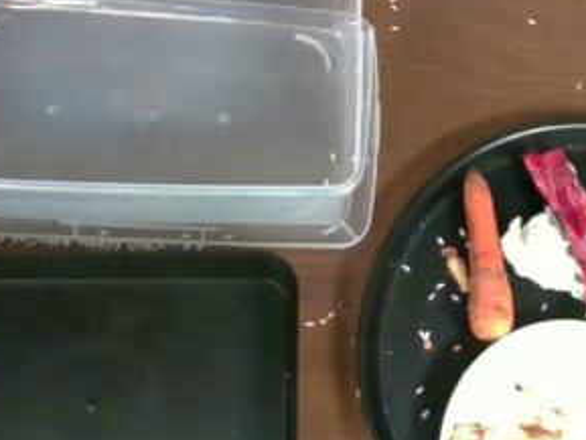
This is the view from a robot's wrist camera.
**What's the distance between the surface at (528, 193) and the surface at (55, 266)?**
338 mm

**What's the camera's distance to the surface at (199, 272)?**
476 mm

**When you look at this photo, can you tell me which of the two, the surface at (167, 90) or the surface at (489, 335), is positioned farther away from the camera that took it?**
the surface at (167, 90)

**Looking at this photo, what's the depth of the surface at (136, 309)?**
473 mm

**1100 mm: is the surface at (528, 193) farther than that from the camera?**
no

